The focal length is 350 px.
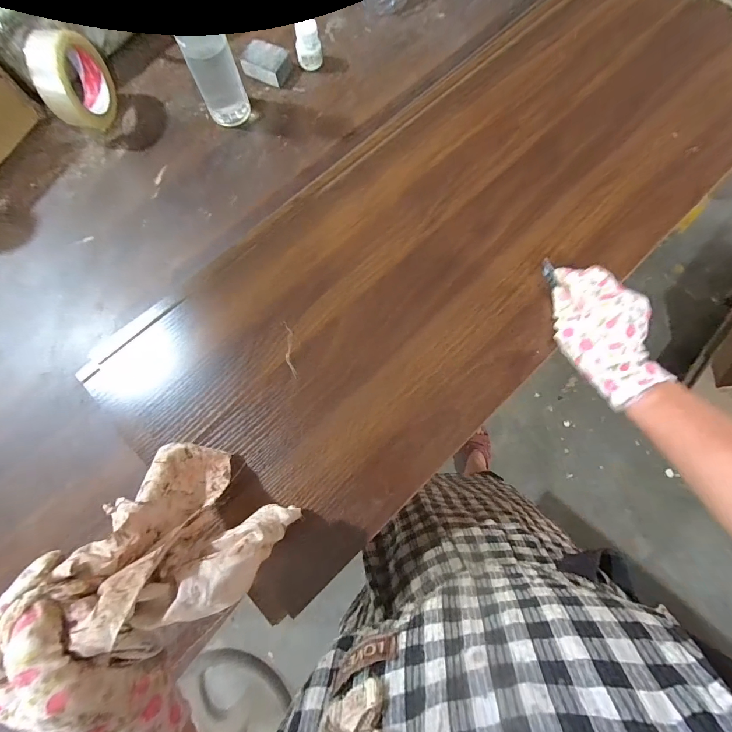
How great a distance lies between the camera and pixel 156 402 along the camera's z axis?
369 millimetres

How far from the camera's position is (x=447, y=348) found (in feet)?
1.269

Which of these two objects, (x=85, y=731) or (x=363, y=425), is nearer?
(x=85, y=731)

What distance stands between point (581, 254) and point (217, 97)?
53.7 cm

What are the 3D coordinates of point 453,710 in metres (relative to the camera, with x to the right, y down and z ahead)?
(0.044, 0.173, 0.174)

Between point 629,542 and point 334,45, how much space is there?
1.527m

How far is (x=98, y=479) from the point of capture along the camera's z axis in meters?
0.433

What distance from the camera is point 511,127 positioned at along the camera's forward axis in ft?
1.457

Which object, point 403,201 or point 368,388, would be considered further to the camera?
point 403,201

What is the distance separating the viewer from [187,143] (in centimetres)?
52.9

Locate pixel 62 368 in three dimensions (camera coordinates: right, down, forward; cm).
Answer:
(-39.9, 0.3, 45.6)

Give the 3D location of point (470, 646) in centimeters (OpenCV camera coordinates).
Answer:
(6.1, 16.4, 20.3)

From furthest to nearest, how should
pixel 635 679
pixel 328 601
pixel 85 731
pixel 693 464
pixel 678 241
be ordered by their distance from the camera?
pixel 678 241
pixel 328 601
pixel 693 464
pixel 85 731
pixel 635 679

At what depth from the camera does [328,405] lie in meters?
0.374

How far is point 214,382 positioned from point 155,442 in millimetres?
84

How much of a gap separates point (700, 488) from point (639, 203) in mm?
331

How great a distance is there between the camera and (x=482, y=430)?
3.987 ft

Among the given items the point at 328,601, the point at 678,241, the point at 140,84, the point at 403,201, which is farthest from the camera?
the point at 678,241

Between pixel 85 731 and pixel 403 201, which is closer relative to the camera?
pixel 85 731

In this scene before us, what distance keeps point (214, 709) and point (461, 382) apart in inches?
52.52

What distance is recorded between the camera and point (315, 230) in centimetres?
42.4

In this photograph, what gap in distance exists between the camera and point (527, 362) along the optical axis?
0.383 m

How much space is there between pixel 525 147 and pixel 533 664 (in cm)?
51.7
